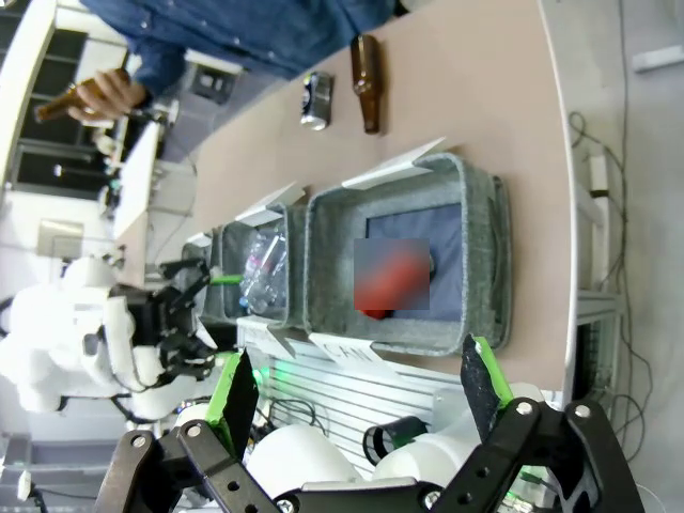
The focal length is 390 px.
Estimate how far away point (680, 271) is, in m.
0.86
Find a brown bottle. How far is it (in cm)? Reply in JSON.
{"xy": [367, 66], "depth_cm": 60.5}
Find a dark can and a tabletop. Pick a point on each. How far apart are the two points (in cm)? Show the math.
Dark can: at (314, 98), depth ≈ 72.1 cm
Tabletop: at (460, 92), depth ≈ 51.4 cm
Difference in the image plane ≈ 23.8 cm
Depth difference = 72.1 - 51.4 = 20.7 cm
Distance = √(difference in the image plane² + depth difference²) = √(23.8² + 20.7²) = 31.5 cm
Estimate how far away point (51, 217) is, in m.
4.49
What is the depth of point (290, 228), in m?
0.65
